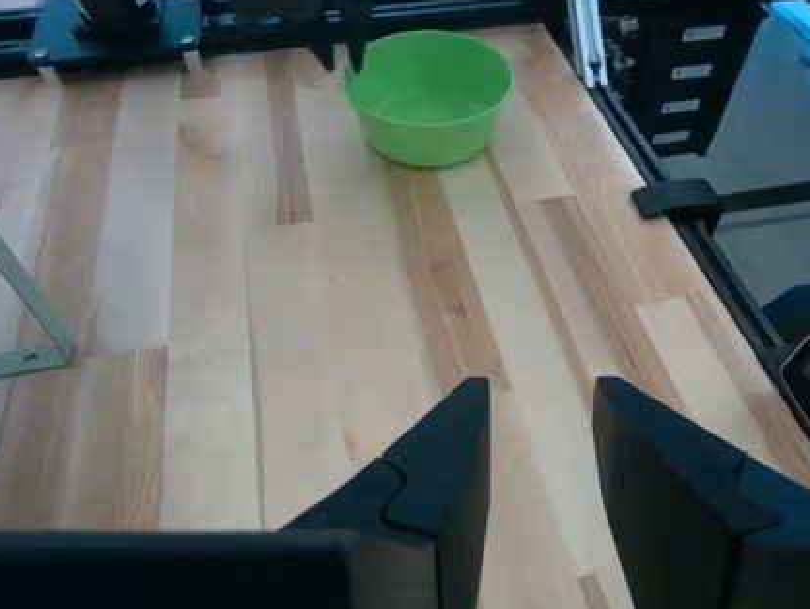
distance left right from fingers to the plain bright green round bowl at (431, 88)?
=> About 0.057 meters to the left.
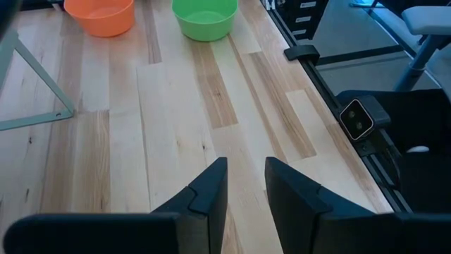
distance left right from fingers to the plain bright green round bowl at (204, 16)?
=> About 0.056 meters to the left.
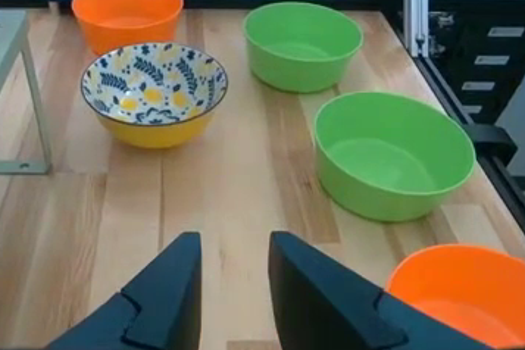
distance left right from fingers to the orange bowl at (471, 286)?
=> About 0.161 meters to the right.
